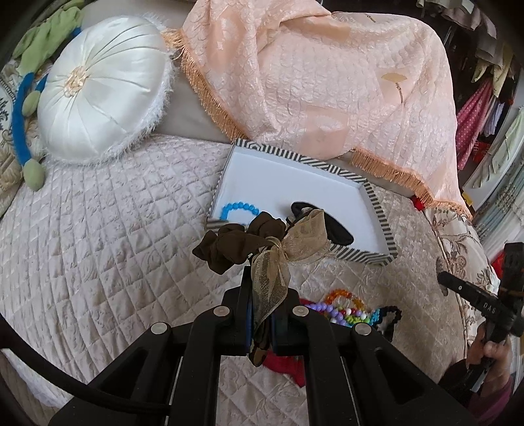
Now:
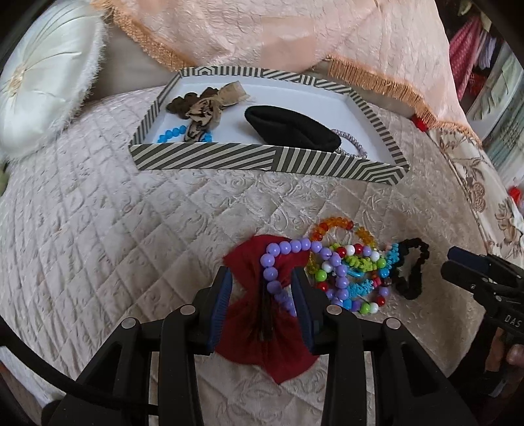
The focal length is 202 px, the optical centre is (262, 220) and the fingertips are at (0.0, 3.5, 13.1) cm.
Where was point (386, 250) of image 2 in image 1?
[371, 313]
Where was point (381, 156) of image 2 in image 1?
[378, 242]
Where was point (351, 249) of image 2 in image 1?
[348, 311]
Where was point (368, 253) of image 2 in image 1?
[359, 314]
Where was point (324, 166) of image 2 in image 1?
[339, 254]
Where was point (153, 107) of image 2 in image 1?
[221, 182]
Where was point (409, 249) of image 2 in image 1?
[387, 313]
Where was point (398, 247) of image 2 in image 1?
[379, 311]
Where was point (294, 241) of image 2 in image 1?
[318, 305]
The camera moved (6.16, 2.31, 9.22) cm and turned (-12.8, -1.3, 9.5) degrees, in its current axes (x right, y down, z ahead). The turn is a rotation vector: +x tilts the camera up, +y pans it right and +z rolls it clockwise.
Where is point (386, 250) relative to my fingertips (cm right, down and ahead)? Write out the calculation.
In image 1: (371, 313)
Lens distortion: too large to triangulate
Depth: about 17.1 cm
Right of the camera: about 12.3 cm
Down from the camera: about 3.0 cm
Offset = (right, down, depth) - fingertips = (12.3, 3.0, 17.1) - (0.0, 3.5, 13.1) = (12.3, -0.5, 4.0) cm
Would closing now pinch that exact spot? no
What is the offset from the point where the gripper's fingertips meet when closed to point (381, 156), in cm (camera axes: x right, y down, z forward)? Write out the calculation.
In image 1: (378, 242)
Lens distortion: too large to triangulate
Depth: about 25.6 cm
Right of the camera: about 18.0 cm
Down from the camera: about -9.6 cm
Offset = (right, down, depth) - fingertips = (18.0, -9.6, 25.6) - (0.0, 3.5, 13.1) = (18.0, -13.1, 12.5) cm
Would closing now pinch that exact spot? no
